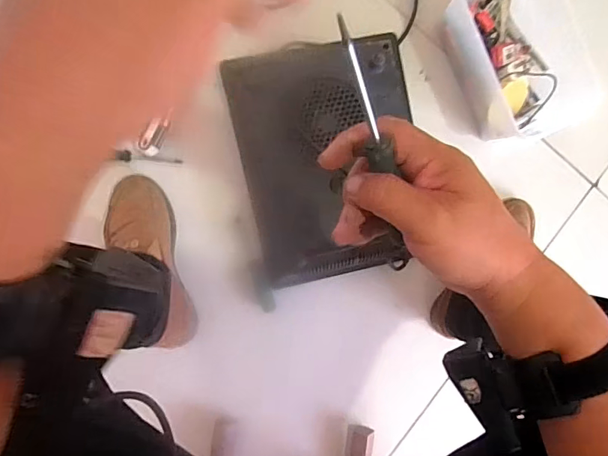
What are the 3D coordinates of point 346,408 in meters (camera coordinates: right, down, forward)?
(0.073, 0.304, 0.757)

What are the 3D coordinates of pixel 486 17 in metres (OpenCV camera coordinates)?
(0.278, -0.320, 0.672)

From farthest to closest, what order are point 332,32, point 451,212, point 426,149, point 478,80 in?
point 332,32
point 478,80
point 426,149
point 451,212

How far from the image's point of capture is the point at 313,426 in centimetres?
76.0

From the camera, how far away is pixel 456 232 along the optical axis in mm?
240

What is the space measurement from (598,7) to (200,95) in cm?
70.8

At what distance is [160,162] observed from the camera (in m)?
0.71

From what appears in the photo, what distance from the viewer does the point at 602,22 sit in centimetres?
76.7

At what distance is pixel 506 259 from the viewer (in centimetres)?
24.5

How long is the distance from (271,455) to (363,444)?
0.508 feet

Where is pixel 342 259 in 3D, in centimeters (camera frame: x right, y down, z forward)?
(5.9, 4.7, 67.3)

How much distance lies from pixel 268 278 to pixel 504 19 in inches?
21.38

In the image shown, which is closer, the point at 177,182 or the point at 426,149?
the point at 426,149

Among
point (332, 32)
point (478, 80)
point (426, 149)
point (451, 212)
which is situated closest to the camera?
point (451, 212)

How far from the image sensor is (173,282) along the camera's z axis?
26.01 inches

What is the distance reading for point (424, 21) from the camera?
71.8 centimetres

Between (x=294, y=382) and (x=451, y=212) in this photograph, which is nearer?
(x=451, y=212)

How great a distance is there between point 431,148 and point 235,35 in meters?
0.52

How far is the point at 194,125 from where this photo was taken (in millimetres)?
709

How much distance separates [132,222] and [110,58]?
1.773 ft

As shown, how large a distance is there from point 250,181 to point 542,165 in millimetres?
485

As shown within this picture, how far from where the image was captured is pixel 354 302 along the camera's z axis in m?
0.76

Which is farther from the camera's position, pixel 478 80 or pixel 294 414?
pixel 294 414
